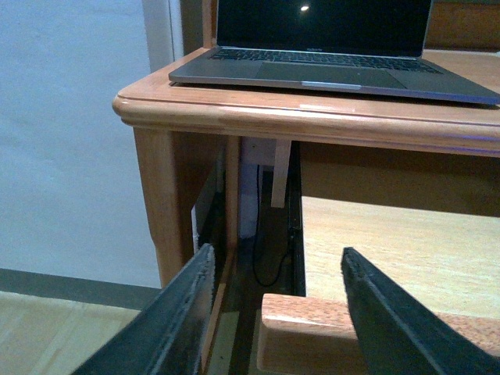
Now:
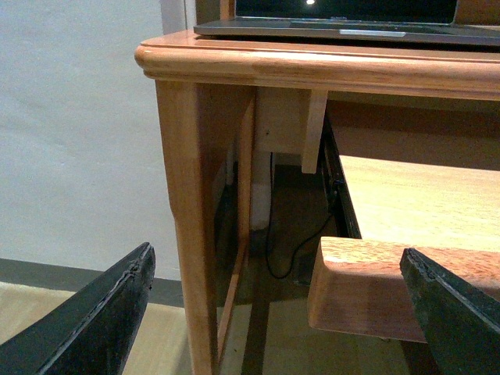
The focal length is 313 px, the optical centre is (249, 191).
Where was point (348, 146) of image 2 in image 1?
[313, 186]
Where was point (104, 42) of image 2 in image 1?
[91, 65]
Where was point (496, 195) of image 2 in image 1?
[436, 240]
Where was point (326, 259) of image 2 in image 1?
[264, 317]
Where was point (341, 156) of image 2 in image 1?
[303, 198]
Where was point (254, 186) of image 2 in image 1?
[242, 196]
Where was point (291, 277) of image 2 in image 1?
[278, 285]
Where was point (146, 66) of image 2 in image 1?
[123, 115]
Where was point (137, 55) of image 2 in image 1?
[114, 106]
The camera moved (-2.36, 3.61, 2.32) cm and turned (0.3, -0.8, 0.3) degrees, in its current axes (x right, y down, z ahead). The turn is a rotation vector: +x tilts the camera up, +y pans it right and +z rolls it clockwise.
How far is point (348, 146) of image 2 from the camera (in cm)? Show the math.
Same point in image 1: (313, 186)
Lens distortion: small
Corrected for the turn = (313, 186) rotated by (-0.3, 0.8, -0.3) degrees = (318, 187)
Shift in y = 187 - 146 = 41 px
Pixels from centre = 187 - 191 = -4 px
Depth = (focal length × move down - pixels from centre × move ahead) / shift = (313 × 3.61 - (-4) × 2.32) / 41 = (1129.93 - (-9.28)) / 41 = 1139.21 / 41 = 27.8 cm
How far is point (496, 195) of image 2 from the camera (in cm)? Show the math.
Same point in image 1: (436, 240)
Lens distortion: small
Corrected for the turn = (436, 240) rotated by (-0.3, 0.8, -0.3) degrees = (442, 241)
Shift in x = 442 - 496 = -54 px
Pixels from centre = 442 - 249 = 193 px
Depth = (focal length × move right - pixels from centre × move ahead) / shift = (313 × (-2.36) - 193 × 2.32) / (-54) = (-738.68 - 447.76) / (-54) = -1186.44 / (-54) = 22.0 cm
